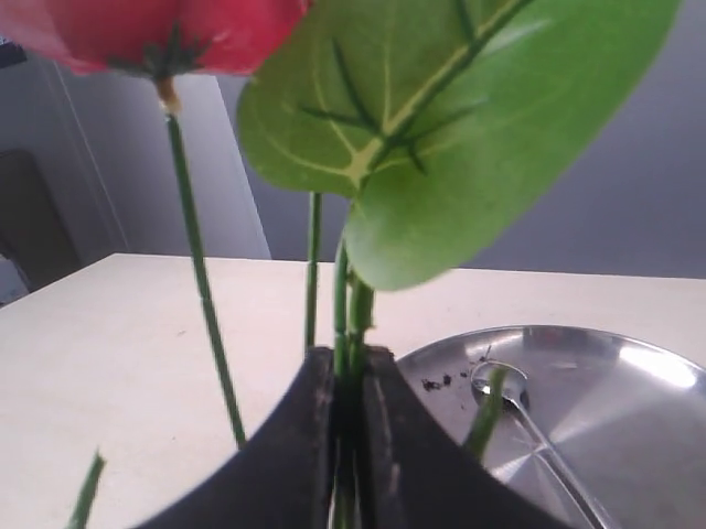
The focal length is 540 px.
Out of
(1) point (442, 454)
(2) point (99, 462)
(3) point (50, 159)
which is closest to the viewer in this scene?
(1) point (442, 454)

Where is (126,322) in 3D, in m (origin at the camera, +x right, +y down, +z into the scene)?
(-0.270, 0.098, 0.656)

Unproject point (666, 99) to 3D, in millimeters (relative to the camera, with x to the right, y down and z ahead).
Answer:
(382, -171, 665)

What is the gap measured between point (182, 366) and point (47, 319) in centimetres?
30.1

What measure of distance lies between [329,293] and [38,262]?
160.8 cm

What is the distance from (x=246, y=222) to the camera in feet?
4.495

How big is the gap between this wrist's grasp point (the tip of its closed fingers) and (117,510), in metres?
0.328

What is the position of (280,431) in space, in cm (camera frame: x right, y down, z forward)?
(-1.1, 2.9, 8.2)

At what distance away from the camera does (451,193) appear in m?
0.086

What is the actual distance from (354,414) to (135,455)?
37.9cm

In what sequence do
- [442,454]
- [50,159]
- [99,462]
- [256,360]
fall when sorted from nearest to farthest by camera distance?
[442,454] → [99,462] → [256,360] → [50,159]

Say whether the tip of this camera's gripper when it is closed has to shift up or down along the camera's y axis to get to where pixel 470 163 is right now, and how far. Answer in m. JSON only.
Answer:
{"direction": "up", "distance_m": 0.044}

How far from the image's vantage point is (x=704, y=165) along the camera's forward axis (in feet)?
2.198

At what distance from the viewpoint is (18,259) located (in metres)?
1.794

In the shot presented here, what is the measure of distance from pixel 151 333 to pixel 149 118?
3.133ft

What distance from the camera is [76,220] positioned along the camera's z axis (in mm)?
1851

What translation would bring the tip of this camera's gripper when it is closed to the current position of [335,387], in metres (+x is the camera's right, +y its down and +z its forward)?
(-0.002, -0.005, -0.021)

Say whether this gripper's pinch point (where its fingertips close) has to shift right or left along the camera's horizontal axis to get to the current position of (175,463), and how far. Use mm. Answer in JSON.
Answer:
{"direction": "left", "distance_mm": 128}

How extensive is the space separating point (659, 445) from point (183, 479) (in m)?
0.306

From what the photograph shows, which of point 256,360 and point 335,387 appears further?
point 256,360

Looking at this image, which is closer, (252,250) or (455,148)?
(455,148)

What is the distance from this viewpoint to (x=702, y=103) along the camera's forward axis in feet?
2.122

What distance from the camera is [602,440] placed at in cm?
33.3

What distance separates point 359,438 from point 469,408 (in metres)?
0.308

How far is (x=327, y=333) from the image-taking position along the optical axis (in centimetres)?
53.0

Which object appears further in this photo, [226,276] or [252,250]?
[252,250]

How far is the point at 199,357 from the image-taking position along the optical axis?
0.537 m
